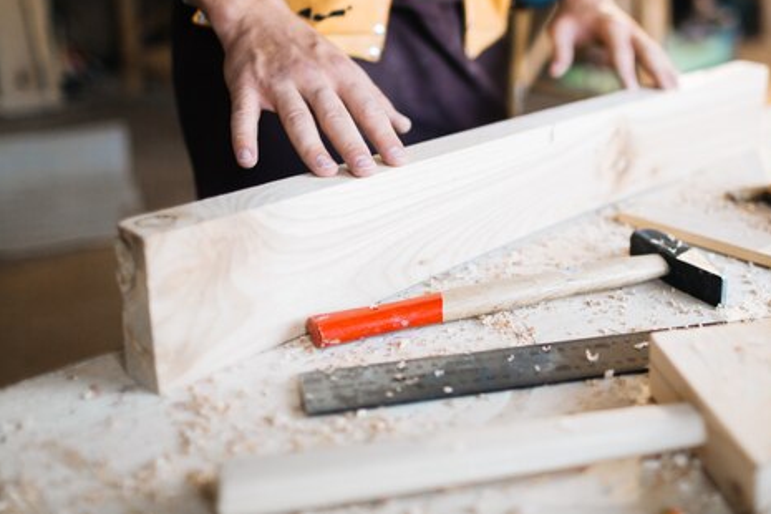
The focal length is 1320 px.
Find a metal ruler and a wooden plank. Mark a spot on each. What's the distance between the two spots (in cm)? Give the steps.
Metal ruler: at (554, 363), depth ~ 101.5 cm
Wooden plank: at (403, 218), depth ~ 113.0 cm
Offset in the image plane ~ 16.5 cm
Depth offset = 113.0 - 101.5 = 11.5 cm
Distance = sqrt(offset in the image plane**2 + depth offset**2) = sqrt(16.5**2 + 11.5**2) = 20.1 cm
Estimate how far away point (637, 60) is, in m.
1.481
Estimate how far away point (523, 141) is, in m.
1.220
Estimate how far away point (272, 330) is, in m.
1.052
